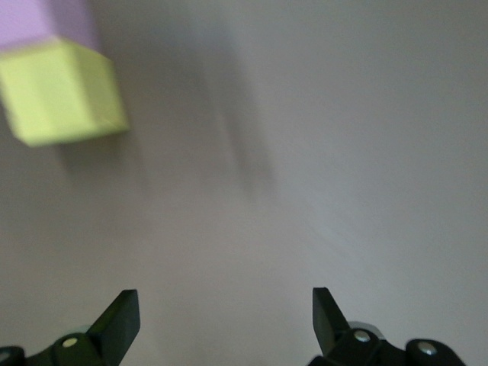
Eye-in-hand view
Q1. Point to the yellow block, then give the depth in centimeters.
A1. column 61, row 91, 21 centimeters

Q2. Robot: what's my move to the pink block seen at column 43, row 19 in my own frame, on all axes? Measure in centimeters. No need to be exact.
A2. left by 13, up by 17, forward by 6

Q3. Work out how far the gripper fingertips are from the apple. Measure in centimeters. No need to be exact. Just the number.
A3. Apple not found

